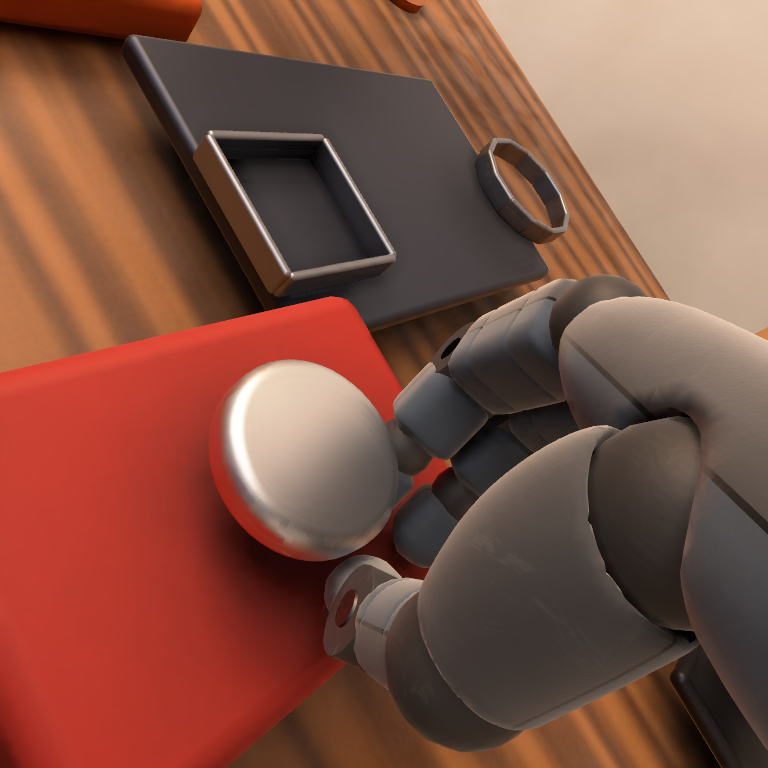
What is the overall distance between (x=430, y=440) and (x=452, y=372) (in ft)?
0.056

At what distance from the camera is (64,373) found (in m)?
0.137

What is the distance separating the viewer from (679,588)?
66 mm

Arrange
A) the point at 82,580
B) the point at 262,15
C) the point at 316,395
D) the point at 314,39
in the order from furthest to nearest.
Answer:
the point at 314,39, the point at 262,15, the point at 316,395, the point at 82,580

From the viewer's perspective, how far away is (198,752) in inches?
4.74

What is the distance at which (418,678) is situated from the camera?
0.089m

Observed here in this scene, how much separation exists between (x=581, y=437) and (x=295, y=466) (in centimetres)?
6.9

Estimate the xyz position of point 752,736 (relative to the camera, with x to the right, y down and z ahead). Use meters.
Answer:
(0.179, 0.171, 0.324)

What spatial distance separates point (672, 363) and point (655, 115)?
0.855m

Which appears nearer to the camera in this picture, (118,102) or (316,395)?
(316,395)

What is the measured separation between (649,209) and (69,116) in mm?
745

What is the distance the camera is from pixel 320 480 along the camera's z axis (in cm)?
13.4

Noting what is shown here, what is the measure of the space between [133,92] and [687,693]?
14.81 inches

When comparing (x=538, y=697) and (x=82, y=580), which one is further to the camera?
(x=82, y=580)

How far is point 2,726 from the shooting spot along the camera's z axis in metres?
0.108

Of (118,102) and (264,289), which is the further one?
(118,102)

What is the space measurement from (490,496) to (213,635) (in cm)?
7.6

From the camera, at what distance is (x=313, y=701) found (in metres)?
0.224

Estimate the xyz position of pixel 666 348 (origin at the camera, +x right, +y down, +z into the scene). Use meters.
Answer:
(0.035, -0.004, 0.082)

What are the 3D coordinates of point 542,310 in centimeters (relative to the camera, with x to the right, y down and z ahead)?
(2.9, -1.3, 12.1)

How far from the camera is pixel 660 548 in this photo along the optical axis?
0.215 ft

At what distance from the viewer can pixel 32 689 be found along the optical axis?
109mm

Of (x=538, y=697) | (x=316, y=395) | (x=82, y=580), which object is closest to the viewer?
(x=538, y=697)
